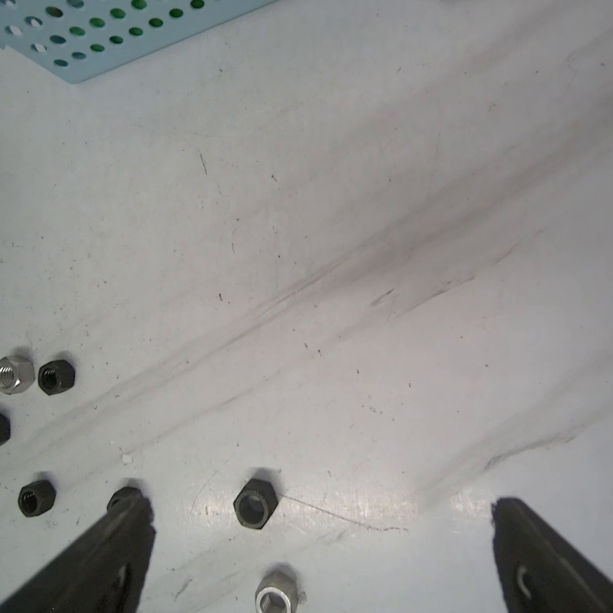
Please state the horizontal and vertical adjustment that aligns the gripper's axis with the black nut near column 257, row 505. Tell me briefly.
The gripper should go 4.4 cm left and 12.0 cm down.
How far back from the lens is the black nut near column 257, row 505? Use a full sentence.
The black nut near column 257, row 505 sits about 23.3 cm away.
